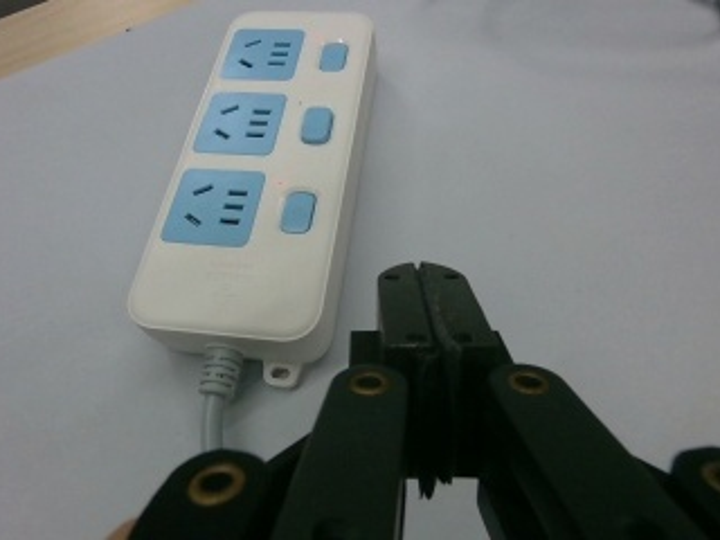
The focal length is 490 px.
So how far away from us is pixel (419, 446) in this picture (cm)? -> about 8.0 cm
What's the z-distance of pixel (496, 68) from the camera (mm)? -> about 251 mm
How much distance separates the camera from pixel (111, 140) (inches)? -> about 9.9 in
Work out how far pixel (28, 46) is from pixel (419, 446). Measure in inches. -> about 15.2 in
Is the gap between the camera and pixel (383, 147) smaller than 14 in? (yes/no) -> yes
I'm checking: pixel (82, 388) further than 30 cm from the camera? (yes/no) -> no
